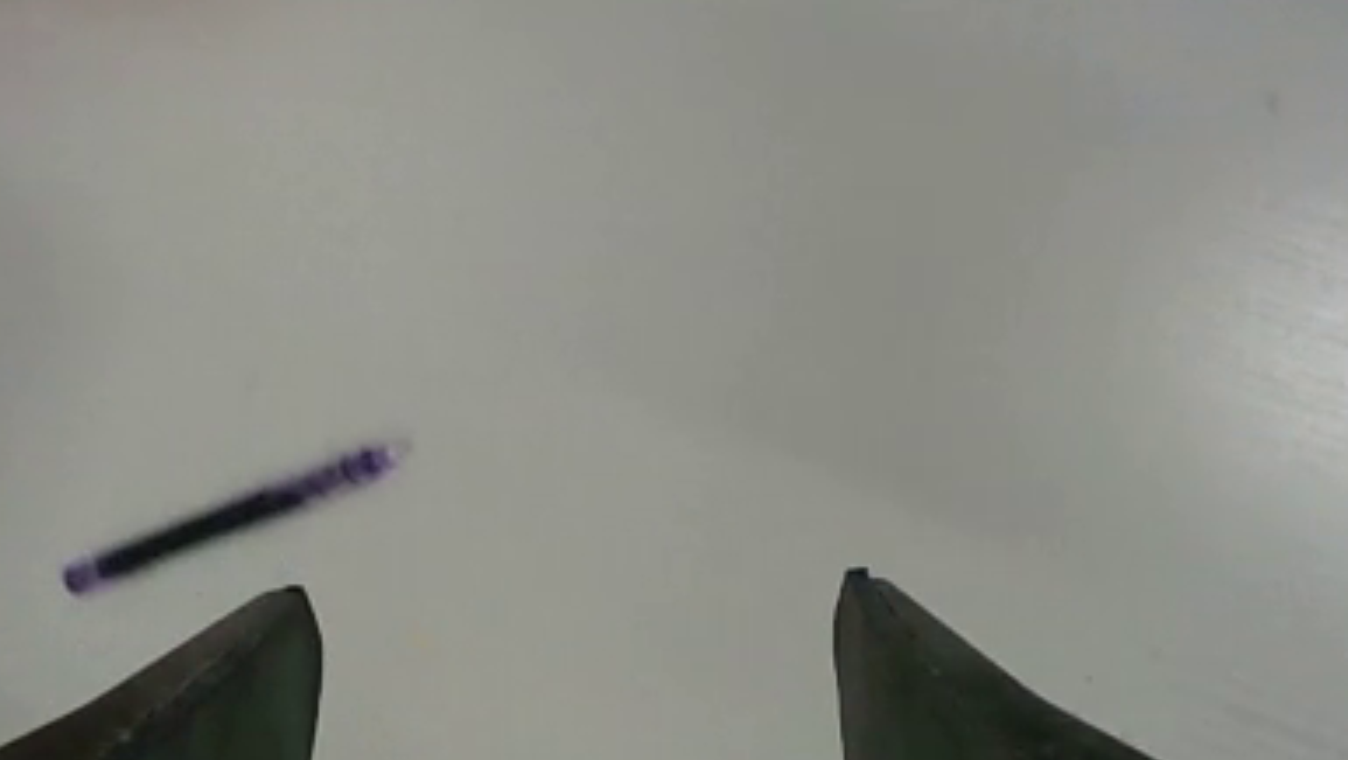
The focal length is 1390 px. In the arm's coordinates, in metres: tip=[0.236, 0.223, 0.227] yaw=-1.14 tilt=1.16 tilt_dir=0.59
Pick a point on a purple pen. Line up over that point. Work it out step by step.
Purple pen: at (232, 520)
Where the gripper would land: (904, 712)
Offset right in the picture ≈ -0.192 m
Offset up in the picture ≈ 0.061 m
Picture right, in the arm's axes = (cos(yaw), sin(yaw)) = (cos(-1.14), sin(-1.14)) = (0.418, -0.909)
Picture up, in the arm's axes = (-sin(yaw), cos(yaw)) = (0.909, 0.418)
Move = offset right × picture right + offset up × picture up = -0.192 × (0.418, -0.909) + 0.061 × (0.909, 0.418) = (-0.025, 0.200) m
New position = tip + move = (0.236, 0.223) + (-0.025, 0.200) = (0.211, 0.423) m
Length of the move = √((-0.025)² + 0.200²) = 0.202 m
Lined up already (within 0.02 m)? 0.202 ≥ 0.02, so no
